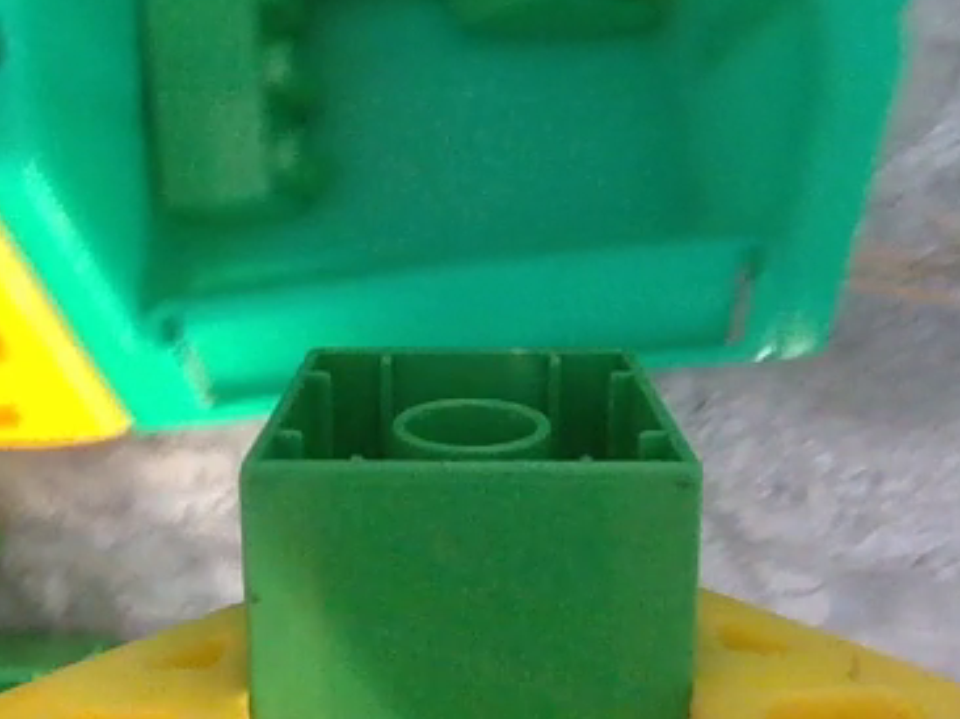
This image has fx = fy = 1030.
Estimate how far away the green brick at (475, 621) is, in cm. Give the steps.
Actual size ≈ 3.0 cm
Edge pixels: (250, 621), (693, 621)
Size in the image = 693 − 250 = 443 px
Depth = focal length × actual size ÷ size in the image = 1030 × 3.0 ÷ 443 = 7.0 cm
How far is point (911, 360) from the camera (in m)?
0.20
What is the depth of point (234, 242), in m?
0.19
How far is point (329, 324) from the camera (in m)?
0.17
